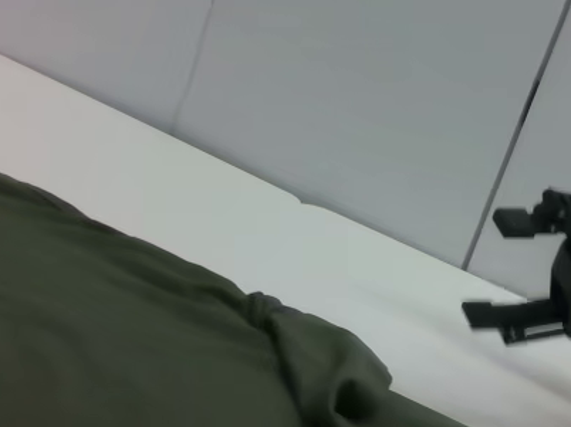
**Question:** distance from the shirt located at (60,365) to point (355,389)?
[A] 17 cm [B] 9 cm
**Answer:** A

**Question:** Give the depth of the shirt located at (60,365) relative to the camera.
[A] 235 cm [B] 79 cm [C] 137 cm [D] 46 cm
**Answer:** D

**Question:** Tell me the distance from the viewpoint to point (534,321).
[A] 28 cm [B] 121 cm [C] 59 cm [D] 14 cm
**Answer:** C

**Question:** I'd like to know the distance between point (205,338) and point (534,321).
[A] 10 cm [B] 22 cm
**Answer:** B

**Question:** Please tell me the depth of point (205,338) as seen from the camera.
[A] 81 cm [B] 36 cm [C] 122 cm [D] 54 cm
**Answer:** D

